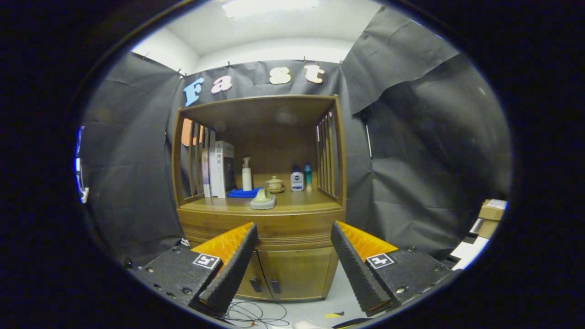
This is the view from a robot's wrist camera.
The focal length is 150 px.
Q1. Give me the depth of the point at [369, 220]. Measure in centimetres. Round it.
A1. 94 cm

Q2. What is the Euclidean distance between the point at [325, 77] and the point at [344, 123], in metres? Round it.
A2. 0.60 m

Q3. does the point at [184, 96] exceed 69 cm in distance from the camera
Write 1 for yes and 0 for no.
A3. 1

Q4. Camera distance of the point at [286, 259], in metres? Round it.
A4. 0.37 m

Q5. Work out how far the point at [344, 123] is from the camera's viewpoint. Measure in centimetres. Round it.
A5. 105 cm

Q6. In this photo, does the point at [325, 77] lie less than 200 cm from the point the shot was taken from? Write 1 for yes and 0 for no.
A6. 1

